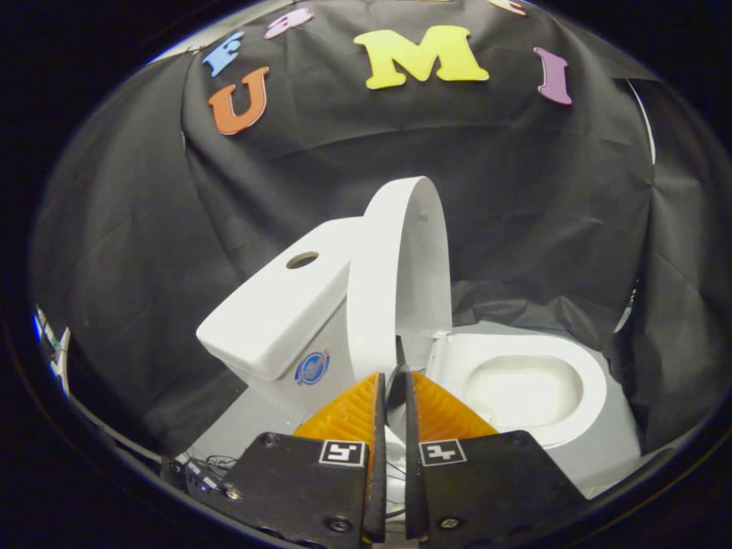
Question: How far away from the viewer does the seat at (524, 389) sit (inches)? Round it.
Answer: 18 inches.

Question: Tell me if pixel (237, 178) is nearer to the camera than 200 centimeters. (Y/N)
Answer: Y.

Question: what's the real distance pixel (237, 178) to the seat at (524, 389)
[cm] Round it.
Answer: 140 centimeters.

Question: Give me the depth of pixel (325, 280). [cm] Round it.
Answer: 29 centimeters.

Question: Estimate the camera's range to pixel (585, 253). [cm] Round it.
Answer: 71 centimeters.

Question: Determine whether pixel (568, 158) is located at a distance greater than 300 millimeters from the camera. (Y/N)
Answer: Y.

